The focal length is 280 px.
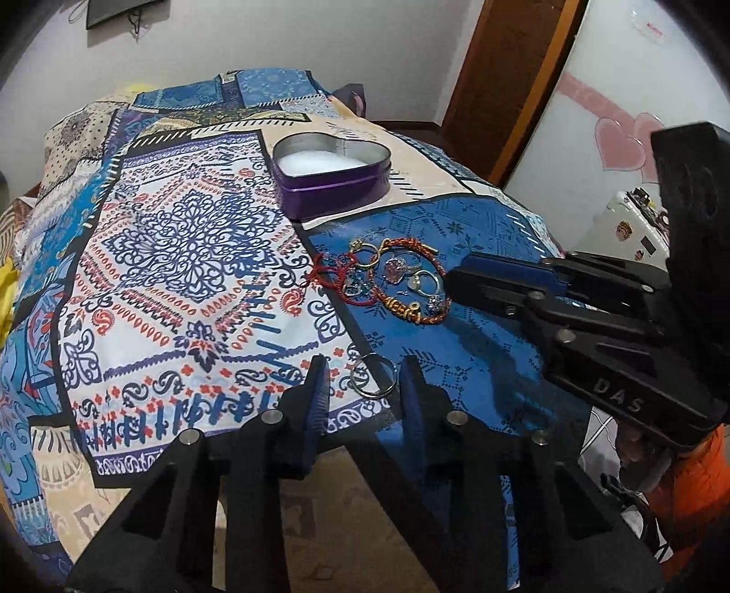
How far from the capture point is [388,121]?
68.72 inches

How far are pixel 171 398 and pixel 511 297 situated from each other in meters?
0.148

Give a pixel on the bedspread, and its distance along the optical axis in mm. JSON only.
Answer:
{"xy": [456, 361], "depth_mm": 141}

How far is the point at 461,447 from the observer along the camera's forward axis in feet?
0.216

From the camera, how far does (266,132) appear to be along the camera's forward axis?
0.278 metres

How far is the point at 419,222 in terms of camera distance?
0.669ft

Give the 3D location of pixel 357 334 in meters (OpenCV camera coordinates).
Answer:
(-0.004, 0.021, 0.145)

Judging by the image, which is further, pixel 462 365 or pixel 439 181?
pixel 439 181

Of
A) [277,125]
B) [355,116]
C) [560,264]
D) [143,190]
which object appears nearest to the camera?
[560,264]

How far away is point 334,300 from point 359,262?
0.034 meters

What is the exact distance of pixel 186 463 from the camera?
53mm

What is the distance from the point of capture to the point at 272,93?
1.797 feet

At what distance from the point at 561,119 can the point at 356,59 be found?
1179mm

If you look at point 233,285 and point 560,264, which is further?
point 233,285

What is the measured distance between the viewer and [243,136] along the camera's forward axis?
26.6 centimetres

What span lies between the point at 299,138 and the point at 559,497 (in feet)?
0.957

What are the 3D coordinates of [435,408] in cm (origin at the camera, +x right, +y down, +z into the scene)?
(2.3, 3.7, 8.5)

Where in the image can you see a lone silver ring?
(373, 377)

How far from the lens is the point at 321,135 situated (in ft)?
0.758
